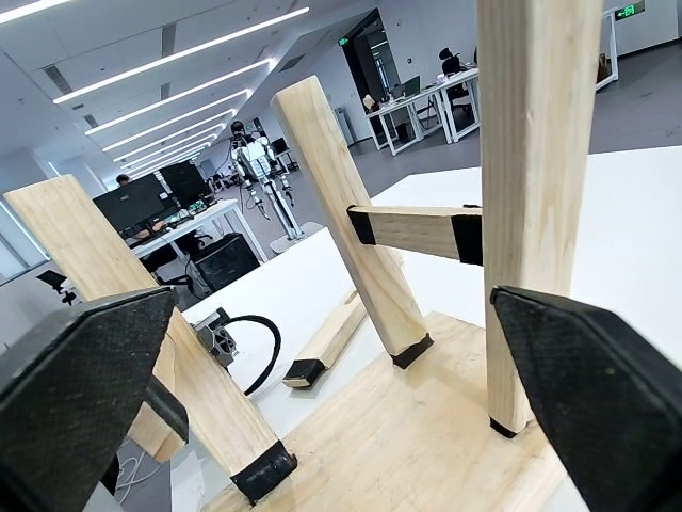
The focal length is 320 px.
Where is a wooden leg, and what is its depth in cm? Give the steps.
Position in the image: (306, 117)
Opposite edges: (292, 87), (413, 360)
Apparent span = √((413 - 292)² + (360 - 87)²) = 299 px
Physical span ≈ 22.6 cm
Distance = focal length · physical span / apparent span = 320 · 22.6 / 299 = 24.2 cm
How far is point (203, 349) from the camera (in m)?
0.224
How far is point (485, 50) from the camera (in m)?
0.104
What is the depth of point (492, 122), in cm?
10.4
